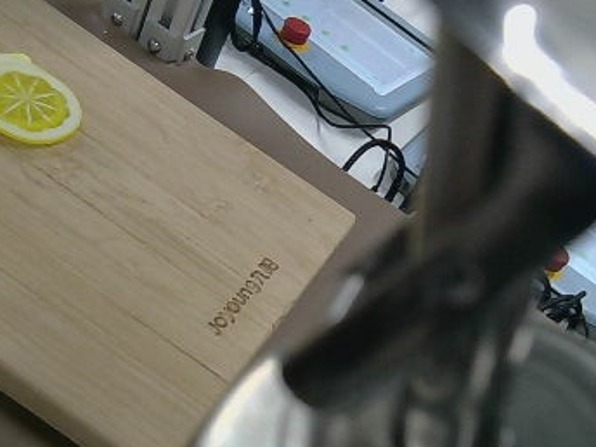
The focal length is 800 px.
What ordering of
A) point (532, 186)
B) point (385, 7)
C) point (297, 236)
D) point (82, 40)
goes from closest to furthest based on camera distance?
point (532, 186), point (297, 236), point (82, 40), point (385, 7)

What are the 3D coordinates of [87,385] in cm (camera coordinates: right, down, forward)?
(-9.4, 7.2, 35.6)

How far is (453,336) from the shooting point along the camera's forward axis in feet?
0.417

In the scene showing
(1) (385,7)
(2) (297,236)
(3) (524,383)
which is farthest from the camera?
(1) (385,7)

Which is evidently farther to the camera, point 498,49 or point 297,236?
point 297,236

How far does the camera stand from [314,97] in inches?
31.56

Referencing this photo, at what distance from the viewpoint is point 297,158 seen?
0.557 metres

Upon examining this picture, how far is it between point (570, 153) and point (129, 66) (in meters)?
0.457

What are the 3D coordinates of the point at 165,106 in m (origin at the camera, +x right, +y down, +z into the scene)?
(-0.084, -0.074, 0.519)

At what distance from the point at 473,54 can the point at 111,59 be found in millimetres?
448

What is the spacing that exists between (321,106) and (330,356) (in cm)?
67.6

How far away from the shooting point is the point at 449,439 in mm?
142

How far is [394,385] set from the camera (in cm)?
13.9

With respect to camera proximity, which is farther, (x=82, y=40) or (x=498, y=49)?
(x=82, y=40)

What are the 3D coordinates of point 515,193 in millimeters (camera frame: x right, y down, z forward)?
(31, -4, 113)

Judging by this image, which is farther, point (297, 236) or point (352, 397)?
point (297, 236)

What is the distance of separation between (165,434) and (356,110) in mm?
507

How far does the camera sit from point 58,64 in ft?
1.653

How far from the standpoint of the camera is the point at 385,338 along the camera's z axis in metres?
0.131

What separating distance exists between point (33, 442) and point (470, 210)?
282mm

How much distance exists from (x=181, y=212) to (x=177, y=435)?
0.475 feet

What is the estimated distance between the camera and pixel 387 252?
137 millimetres

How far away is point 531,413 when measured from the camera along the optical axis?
0.527 feet
